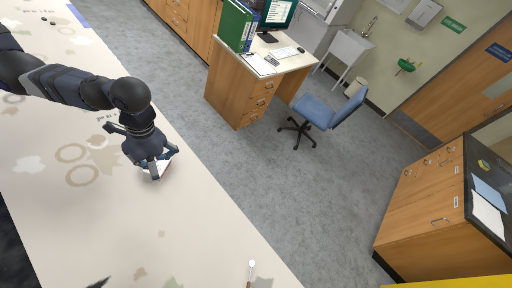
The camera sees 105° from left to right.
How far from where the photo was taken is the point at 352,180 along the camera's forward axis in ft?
7.901

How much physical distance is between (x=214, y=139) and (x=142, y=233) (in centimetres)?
150.0

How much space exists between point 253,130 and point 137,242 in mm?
1846

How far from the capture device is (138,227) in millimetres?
589

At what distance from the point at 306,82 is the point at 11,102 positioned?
11.517ft

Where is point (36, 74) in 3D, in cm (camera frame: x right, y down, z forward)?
(-42.5, -13.5, 38.1)

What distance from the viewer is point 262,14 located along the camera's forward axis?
6.100ft

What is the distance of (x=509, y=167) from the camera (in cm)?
192.0

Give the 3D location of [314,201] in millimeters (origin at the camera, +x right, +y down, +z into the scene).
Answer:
(600, 590, 2016)

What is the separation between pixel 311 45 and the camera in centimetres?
341.7

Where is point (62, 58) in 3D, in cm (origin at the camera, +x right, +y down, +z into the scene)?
(-85.1, -37.6, 86.4)

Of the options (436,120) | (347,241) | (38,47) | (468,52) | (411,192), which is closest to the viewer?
(38,47)

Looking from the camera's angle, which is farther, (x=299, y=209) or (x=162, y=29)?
(x=162, y=29)

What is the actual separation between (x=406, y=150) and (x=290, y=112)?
7.201ft

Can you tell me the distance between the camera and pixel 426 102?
3335 mm

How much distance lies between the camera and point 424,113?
11.192 feet

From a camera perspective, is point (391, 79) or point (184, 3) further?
point (391, 79)

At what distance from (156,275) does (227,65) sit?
5.705 feet

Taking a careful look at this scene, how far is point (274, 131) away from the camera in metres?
2.450

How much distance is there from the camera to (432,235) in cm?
141.3

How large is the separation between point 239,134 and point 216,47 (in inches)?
35.51

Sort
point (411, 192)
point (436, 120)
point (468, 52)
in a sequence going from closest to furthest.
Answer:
1. point (411, 192)
2. point (468, 52)
3. point (436, 120)

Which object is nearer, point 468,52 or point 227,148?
point 227,148
